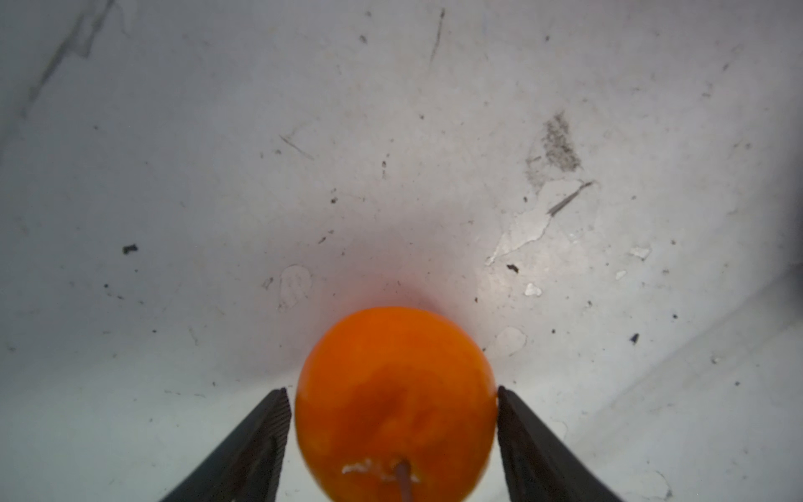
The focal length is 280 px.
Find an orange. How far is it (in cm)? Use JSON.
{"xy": [397, 393], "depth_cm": 7.5}
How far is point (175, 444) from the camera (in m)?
0.125
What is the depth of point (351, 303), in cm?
10.7
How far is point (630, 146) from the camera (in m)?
0.092
